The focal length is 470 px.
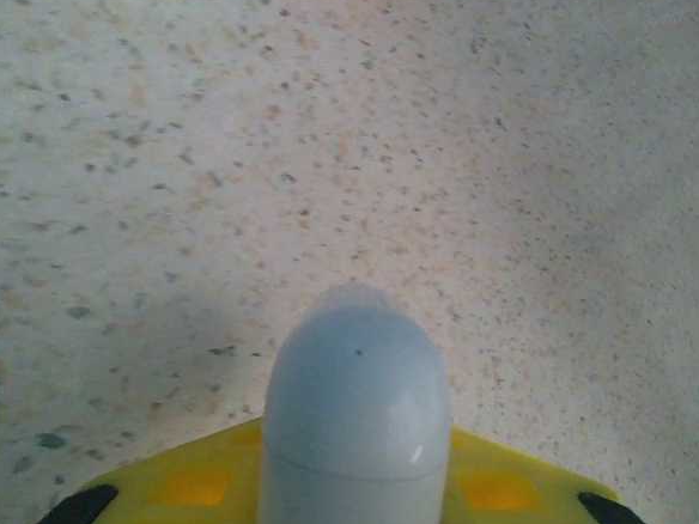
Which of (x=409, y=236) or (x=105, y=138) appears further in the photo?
(x=409, y=236)

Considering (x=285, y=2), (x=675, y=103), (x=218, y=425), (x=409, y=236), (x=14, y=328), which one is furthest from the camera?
(x=675, y=103)

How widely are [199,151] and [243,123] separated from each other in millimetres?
16

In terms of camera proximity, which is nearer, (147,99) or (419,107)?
(147,99)

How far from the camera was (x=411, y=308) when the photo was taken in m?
0.159

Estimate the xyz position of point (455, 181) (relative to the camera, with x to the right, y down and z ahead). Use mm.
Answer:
(40, -31, 178)

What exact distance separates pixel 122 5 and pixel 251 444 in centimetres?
10.3

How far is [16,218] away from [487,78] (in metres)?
0.177

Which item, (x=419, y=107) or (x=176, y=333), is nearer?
(x=176, y=333)

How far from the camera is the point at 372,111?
155mm

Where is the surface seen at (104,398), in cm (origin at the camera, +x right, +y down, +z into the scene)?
(-5.3, 3.0, 9.9)

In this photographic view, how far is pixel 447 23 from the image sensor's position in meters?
0.183

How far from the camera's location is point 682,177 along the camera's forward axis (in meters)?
0.335

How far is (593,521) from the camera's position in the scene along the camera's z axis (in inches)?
2.23

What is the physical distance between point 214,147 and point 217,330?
4.7 cm

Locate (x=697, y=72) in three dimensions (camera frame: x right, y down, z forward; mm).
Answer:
(275, -150, 374)

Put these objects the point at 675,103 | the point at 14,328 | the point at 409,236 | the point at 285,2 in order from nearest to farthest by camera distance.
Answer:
the point at 14,328 < the point at 285,2 < the point at 409,236 < the point at 675,103

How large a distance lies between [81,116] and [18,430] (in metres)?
0.067

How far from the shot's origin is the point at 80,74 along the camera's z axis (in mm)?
102

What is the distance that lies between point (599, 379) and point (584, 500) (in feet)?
0.665

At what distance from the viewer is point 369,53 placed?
0.513 ft

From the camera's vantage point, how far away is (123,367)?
102 millimetres

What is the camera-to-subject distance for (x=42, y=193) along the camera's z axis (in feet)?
0.312
